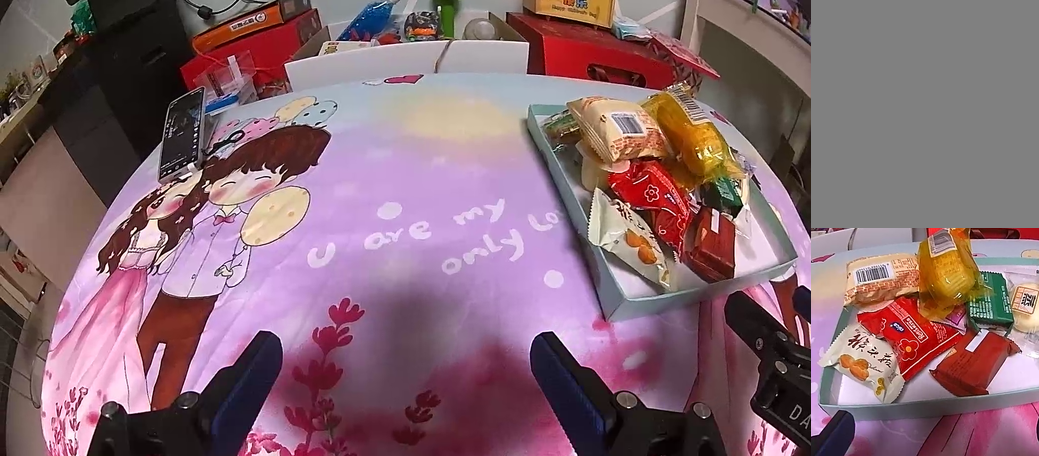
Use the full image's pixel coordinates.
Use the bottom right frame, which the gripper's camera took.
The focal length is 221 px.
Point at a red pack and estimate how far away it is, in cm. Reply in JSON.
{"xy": [911, 335], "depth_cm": 19.1}
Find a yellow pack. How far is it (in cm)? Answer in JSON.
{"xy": [947, 271], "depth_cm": 17.4}
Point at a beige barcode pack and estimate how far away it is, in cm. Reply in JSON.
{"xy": [879, 280], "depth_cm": 20.1}
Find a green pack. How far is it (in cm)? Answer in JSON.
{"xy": [990, 305], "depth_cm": 19.4}
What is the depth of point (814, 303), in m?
0.296
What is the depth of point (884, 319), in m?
0.194
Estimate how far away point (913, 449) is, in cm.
16.1
